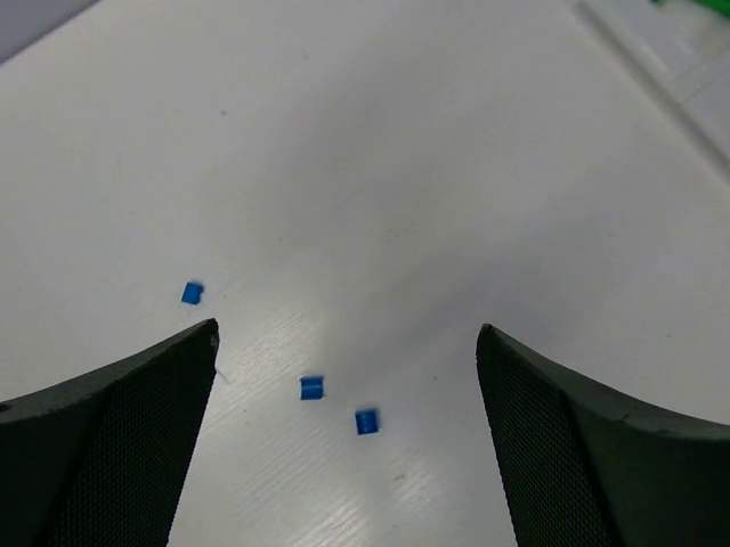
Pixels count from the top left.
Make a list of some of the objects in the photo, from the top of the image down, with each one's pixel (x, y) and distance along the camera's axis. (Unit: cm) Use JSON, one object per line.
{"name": "small blue cube", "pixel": [193, 291], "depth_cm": 33.8}
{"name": "small blue cube", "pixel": [311, 388], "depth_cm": 33.1}
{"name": "small blue cube", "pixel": [366, 421], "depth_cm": 32.6}

